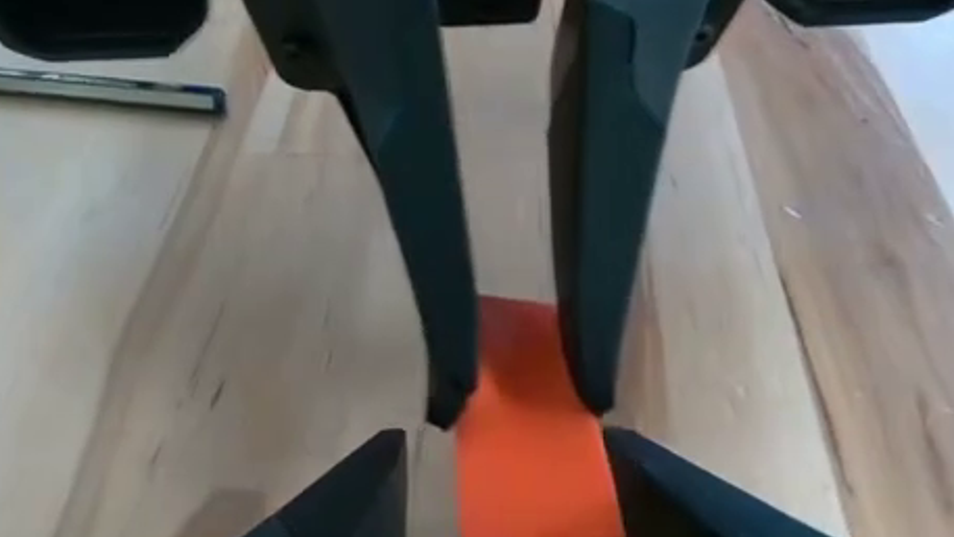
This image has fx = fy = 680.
Check the distance from my fingertips to the red-orange crayon @ (539, 460).
Answer: 1.9 cm
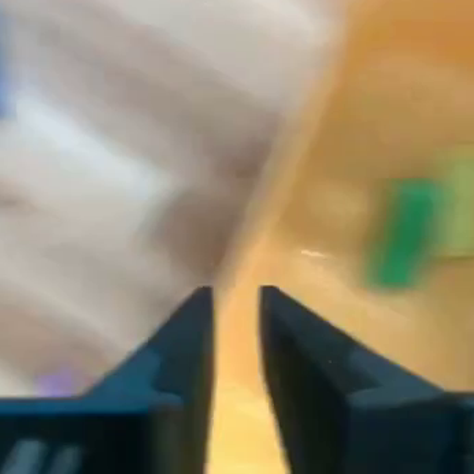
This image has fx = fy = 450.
Check the distance from my fingertips to the green crayon @ (402, 230).
Answer: 12.9 cm
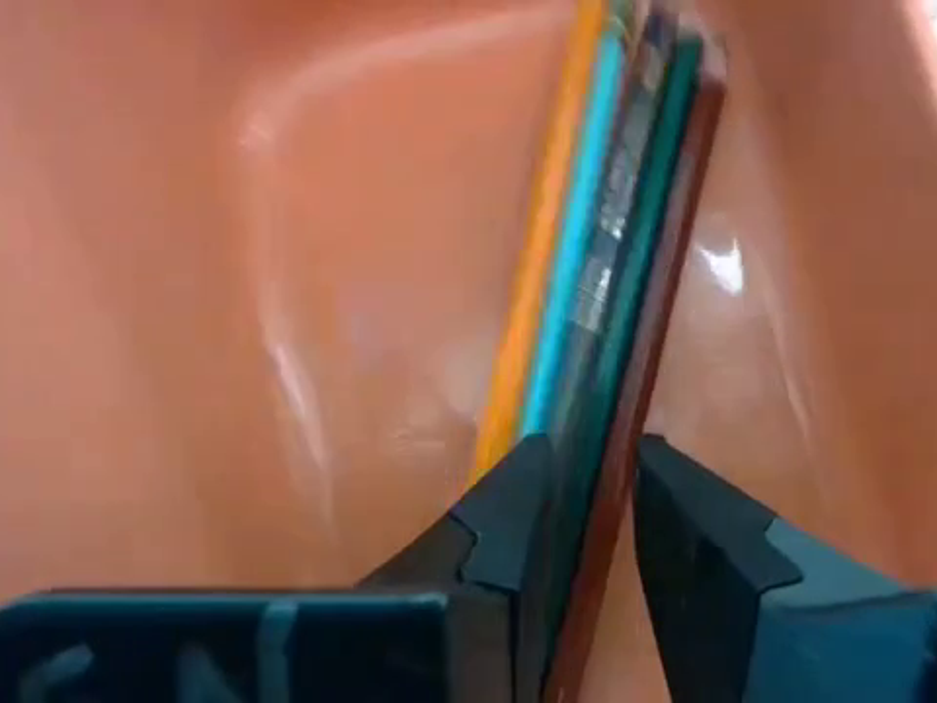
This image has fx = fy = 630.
Check the distance from my fingertips to the pencils @ (586, 254).
Answer: 4.2 cm
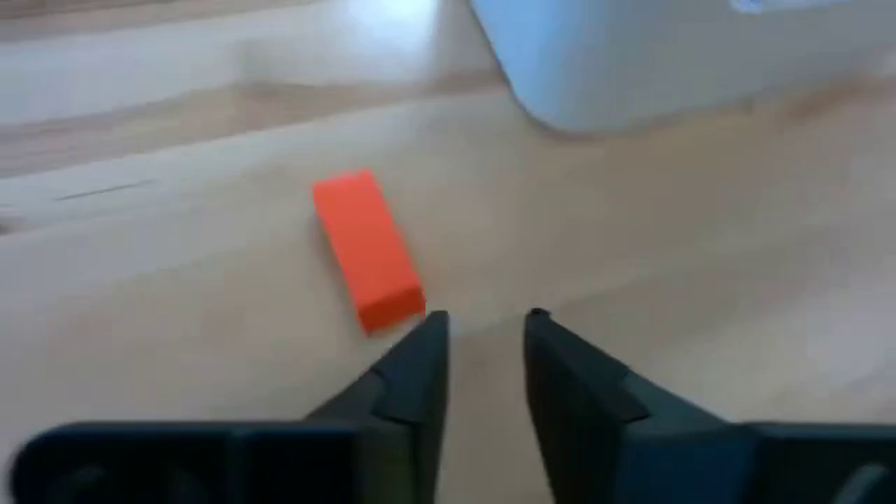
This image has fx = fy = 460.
Check the distance from my fingertips to the small orange-red block @ (367, 249).
Answer: 4.8 cm
